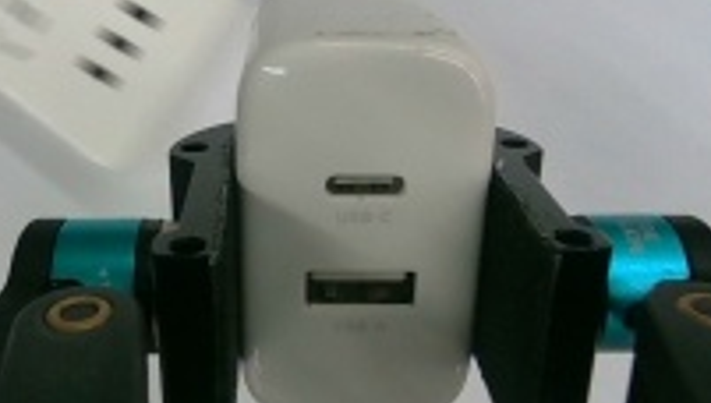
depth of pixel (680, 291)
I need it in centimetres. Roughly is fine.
8
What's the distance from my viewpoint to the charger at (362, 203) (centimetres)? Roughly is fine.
10
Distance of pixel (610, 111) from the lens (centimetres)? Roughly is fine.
31
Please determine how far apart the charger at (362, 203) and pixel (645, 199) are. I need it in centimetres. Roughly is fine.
24
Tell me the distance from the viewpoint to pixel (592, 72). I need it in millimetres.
307
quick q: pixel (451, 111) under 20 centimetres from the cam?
Yep
